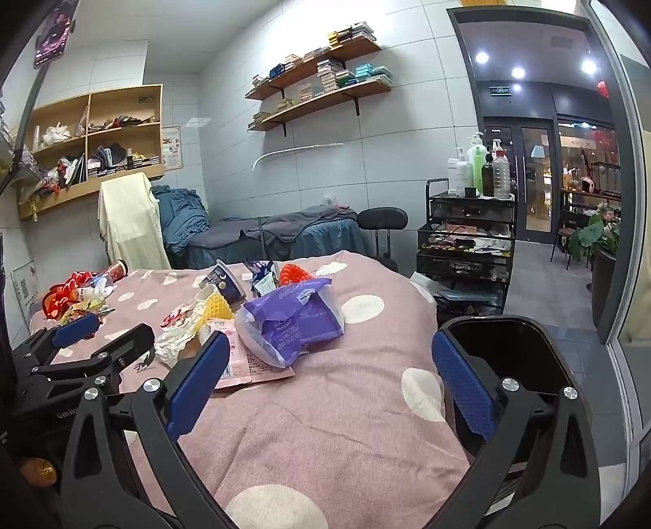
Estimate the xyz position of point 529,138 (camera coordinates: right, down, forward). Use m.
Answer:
(3.257, -2.031, 2.734)

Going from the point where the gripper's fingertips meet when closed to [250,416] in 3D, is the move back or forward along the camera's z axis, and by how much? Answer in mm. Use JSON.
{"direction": "forward", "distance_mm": 47}

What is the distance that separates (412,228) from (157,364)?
143.9 cm

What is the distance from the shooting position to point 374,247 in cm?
156.2

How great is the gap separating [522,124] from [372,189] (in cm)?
359.7

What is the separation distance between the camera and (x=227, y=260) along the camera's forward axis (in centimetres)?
144.7

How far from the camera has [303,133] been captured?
1.720 m

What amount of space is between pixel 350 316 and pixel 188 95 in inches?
146.88

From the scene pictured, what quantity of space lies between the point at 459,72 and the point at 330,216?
114.6 centimetres

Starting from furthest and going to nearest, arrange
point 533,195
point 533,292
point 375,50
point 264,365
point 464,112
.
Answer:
1. point 533,195
2. point 533,292
3. point 375,50
4. point 464,112
5. point 264,365

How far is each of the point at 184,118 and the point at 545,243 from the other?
18.802 ft

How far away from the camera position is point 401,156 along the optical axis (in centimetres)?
134.9

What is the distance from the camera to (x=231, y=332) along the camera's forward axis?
293 mm

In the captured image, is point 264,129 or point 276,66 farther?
point 264,129

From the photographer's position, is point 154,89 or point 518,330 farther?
point 154,89

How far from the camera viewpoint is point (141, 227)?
4.488 feet

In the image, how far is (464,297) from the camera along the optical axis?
2.537 ft

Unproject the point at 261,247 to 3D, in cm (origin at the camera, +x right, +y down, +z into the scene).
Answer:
(-33.8, -7.6, 119.3)

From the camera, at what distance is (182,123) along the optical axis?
8.189 feet

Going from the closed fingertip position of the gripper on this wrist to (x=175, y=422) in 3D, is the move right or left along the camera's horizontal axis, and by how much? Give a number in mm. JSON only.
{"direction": "left", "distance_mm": 54}

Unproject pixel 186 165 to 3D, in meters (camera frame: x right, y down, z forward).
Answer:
(-1.864, -1.261, 2.670)

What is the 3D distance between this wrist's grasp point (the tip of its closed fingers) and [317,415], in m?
0.109

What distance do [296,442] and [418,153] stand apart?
4.791 feet

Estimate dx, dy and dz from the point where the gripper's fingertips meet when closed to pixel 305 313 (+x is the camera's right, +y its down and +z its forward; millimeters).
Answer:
(-31, 25, 167)

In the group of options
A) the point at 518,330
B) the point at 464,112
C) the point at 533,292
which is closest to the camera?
the point at 518,330

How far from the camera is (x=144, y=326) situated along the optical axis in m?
0.131
